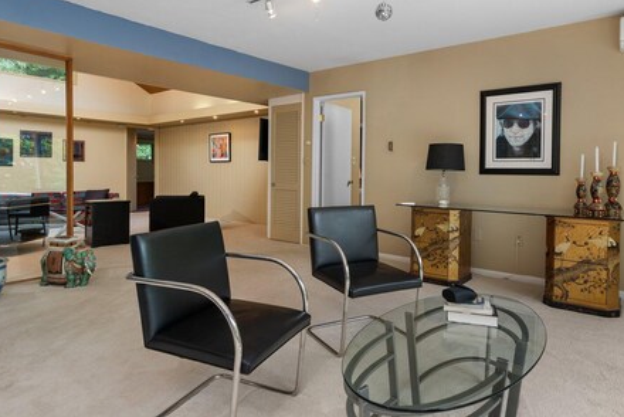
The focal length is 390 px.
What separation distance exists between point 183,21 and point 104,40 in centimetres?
74

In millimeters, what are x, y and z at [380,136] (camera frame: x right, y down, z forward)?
(893, -936, 4922)

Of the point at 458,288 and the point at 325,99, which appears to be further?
the point at 325,99

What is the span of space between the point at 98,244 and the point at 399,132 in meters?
4.58

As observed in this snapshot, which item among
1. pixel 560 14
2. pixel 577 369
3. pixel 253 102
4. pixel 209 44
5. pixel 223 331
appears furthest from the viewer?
pixel 253 102

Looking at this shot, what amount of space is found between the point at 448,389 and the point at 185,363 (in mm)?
1594

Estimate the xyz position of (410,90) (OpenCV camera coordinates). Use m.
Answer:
(1.21, -1.45, 4.59)

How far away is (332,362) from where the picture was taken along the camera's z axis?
7.82ft

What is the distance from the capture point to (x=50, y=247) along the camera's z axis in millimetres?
3931

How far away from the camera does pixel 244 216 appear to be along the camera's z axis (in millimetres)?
8590

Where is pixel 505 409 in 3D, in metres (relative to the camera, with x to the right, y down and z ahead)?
(0.86, 0.88, 1.78)

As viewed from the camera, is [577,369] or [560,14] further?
[560,14]

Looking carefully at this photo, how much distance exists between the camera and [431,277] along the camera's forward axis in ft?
13.0

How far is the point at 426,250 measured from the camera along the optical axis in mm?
3991

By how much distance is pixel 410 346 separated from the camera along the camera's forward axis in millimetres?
1672

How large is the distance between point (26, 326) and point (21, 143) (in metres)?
2.38

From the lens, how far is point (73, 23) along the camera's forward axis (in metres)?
3.33

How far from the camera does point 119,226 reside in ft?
19.6

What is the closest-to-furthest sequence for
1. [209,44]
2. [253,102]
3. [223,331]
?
[223,331] < [209,44] < [253,102]

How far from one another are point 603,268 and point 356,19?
298cm

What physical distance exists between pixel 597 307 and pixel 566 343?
2.53ft

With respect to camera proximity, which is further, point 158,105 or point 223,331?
point 158,105

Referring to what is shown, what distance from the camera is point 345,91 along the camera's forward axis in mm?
5212
